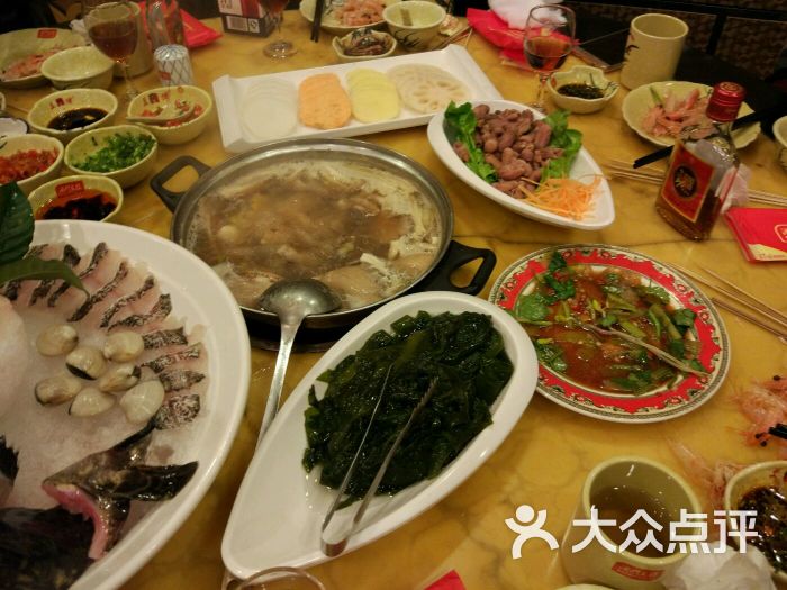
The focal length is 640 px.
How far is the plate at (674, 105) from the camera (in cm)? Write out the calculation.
Opposite edges: (625, 124), (758, 126)
Real size ~ 17.6 cm
Size in the image = sqrt((758 - 625)**2 + (126 - 124)**2) = 133 px
Depth = focal length * real size / size in the image = 640 * 17.6 / 133 = 84.7 cm
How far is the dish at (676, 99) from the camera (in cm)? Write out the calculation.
Opposite edges: (625, 123), (757, 126)
Real size ~ 17.5 cm
Size in the image = sqrt((757 - 625)**2 + (126 - 123)**2) = 132 px
Depth = focal length * real size / size in the image = 640 * 17.5 / 132 = 84.8 cm
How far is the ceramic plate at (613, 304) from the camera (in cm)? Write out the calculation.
Opposite edges: (490, 300), (711, 301)
Real size ~ 21.1 cm
Size in the image = sqrt((711 - 490)**2 + (301 - 300)**2) = 221 px
Depth = focal length * real size / size in the image = 640 * 21.1 / 221 = 61.1 cm
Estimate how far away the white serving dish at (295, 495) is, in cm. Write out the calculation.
Opposite edges: (233, 577), (502, 308)
Real size ~ 31.2 cm
Size in the image = sqrt((502 - 233)**2 + (577 - 308)**2) = 380 px
Depth = focal length * real size / size in the image = 640 * 31.2 / 380 = 52.5 cm
